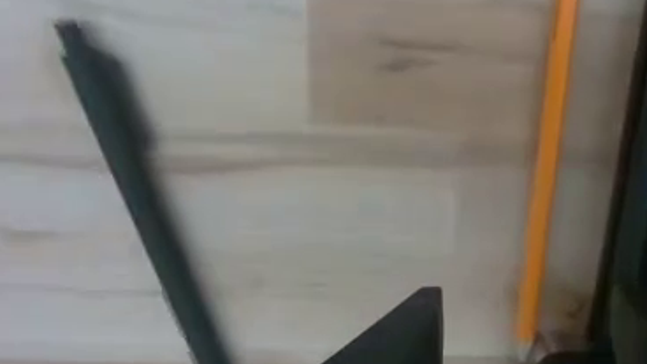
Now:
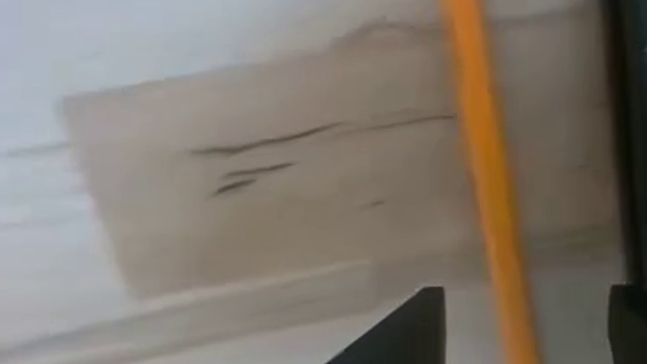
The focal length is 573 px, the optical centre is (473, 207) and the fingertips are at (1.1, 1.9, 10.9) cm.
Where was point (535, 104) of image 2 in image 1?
[588, 69]
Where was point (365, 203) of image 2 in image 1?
[471, 100]
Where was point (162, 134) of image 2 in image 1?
[365, 23]
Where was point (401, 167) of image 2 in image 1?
[498, 85]
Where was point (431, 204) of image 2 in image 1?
[508, 112]
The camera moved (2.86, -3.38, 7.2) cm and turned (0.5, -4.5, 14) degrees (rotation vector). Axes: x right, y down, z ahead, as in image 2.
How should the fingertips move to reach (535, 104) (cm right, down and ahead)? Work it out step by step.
Same point in image 1: (588, 69)
Lens distortion: small
Corrected for the turn = (588, 69) rotated by (-0.5, 4.5, -14) degrees = (598, 42)
Disparity in x = 598 - 535 = 63 px
Pixels from centre = 598 - 473 = 125 px
Depth = (focal length · move right - pixels from centre · move ahead) / disparity = (573 · 2.86 - 125 · 7.2) / 63 = (1638.78 - 900) / 63 = 738.78 / 63 = 11.7 cm
Right of the camera = (x - centre x) · depth / focal length = (535 - 473) · 11.7 / 573 = 1.3 cm
Down from the camera = (y - centre y) · depth / focal length = (104 - 207) · 11.7 / 573 = -2.1 cm
From the fingertips = (right, down, depth) - fingertips = (1.3, -2.1, 11.7) - (1.1, 1.9, 10.9) = (0.2, -4.0, 0.8) cm
If I closed now, would that point be between the fingertips? no
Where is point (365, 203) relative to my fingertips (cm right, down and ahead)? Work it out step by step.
Same point in image 1: (471, 100)
Lens distortion: small
Corrected for the turn = (471, 100) rotated by (-0.5, 4.5, -14) degrees = (490, 103)
Disparity in x = 490 - 365 = 125 px
Pixels from centre = 490 - 473 = 17 px
Depth = (focal length · move right - pixels from centre · move ahead) / disparity = (573 · 2.86 - 17 · 7.2) / 125 = (1638.78 - 122.4) / 125 = 1516.38 / 125 = 12.1 cm
Right of the camera = (x - centre x) · depth / focal length = (365 - 473) · 12.1 / 573 = -2.3 cm
Down from the camera = (y - centre y) · depth / focal length = (203 - 207) · 12.1 / 573 = -0.1 cm
From the fingertips = (right, down, depth) - fingertips = (-2.3, -0.1, 12.1) - (1.1, 1.9, 10.9) = (-3.4, -2.0, 1.2) cm
If I closed now, would that point be between the fingertips? no
